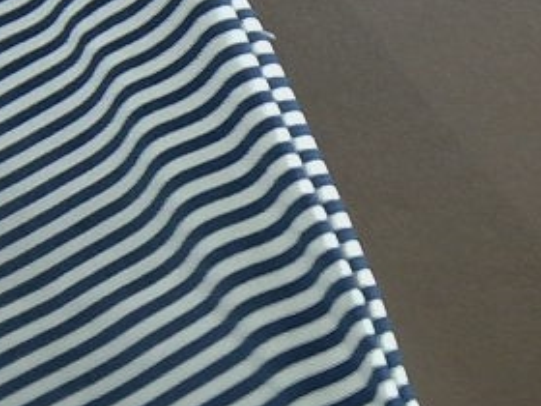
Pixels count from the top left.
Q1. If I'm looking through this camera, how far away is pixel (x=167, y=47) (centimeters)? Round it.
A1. 20 centimeters from the camera.

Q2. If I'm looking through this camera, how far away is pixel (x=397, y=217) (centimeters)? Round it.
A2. 20 centimeters from the camera.

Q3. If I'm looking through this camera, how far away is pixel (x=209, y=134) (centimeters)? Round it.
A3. 19 centimeters from the camera.

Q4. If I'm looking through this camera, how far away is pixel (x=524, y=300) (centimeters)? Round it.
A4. 20 centimeters from the camera.

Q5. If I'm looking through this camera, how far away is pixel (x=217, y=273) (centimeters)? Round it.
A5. 19 centimeters from the camera.

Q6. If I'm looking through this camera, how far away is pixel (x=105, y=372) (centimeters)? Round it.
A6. 19 centimeters from the camera.

